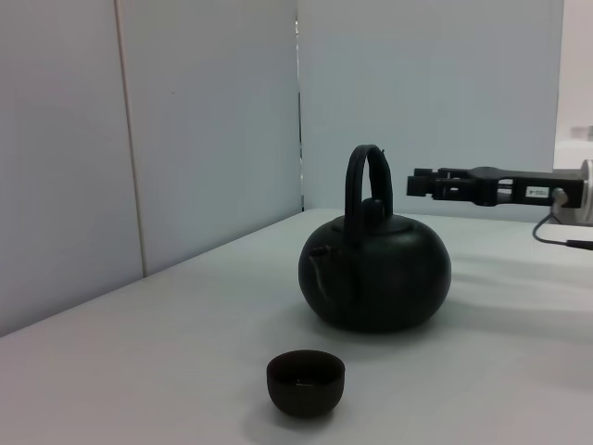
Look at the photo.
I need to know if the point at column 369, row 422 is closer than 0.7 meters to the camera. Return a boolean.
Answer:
True
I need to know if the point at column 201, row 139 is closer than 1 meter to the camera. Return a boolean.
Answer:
True
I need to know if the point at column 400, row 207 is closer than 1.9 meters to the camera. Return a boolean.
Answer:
True
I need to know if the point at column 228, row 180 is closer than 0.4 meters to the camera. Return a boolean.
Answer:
False
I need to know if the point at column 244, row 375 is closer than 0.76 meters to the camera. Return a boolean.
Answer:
True
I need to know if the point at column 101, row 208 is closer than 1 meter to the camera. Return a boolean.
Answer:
True
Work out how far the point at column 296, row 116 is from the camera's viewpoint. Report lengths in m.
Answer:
0.948
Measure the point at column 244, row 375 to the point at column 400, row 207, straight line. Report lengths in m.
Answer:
0.577
